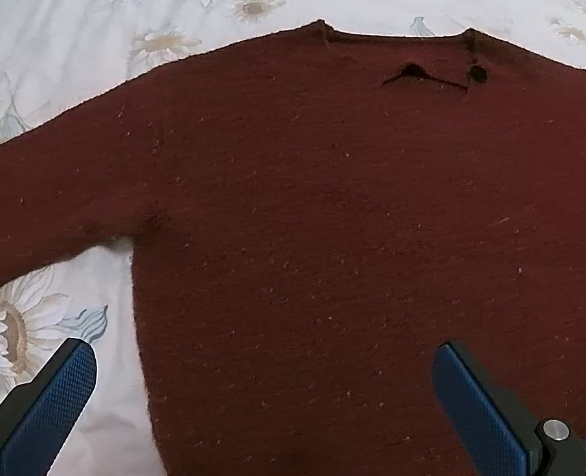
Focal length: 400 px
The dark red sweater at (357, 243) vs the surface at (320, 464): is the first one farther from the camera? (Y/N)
Y
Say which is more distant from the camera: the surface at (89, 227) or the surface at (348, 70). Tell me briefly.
the surface at (348, 70)
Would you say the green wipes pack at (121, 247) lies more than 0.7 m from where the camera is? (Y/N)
There isn't a green wipes pack in this view.
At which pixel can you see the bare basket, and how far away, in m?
I can't spot any bare basket.
